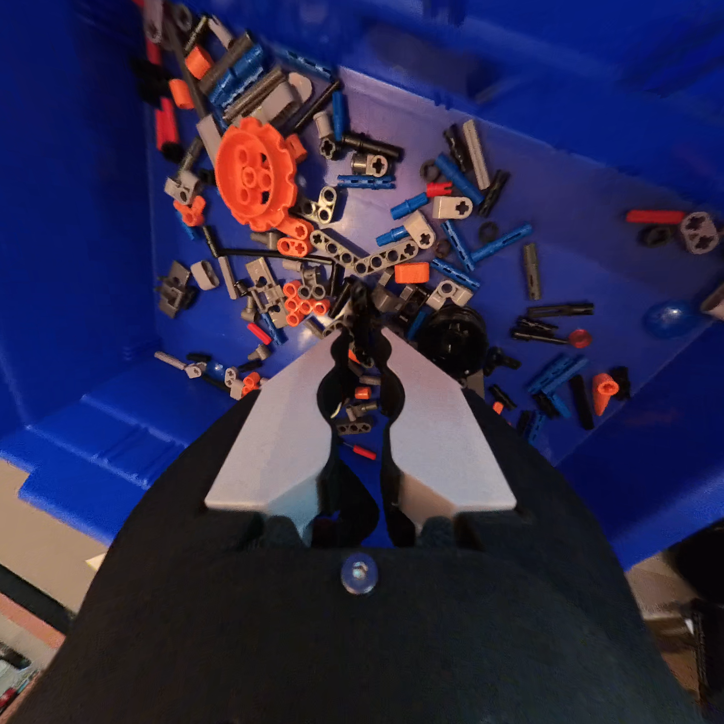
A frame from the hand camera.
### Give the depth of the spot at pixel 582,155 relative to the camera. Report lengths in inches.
Roughly 4.2 in.

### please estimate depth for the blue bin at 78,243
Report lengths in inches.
Roughly 5.6 in.

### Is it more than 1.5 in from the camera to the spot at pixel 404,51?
Yep.

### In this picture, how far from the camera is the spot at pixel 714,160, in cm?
Roughly 7.9 cm.

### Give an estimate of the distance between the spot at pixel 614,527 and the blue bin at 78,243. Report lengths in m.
Roughly 0.269 m.

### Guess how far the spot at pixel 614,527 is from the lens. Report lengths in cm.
Roughly 12.6 cm.

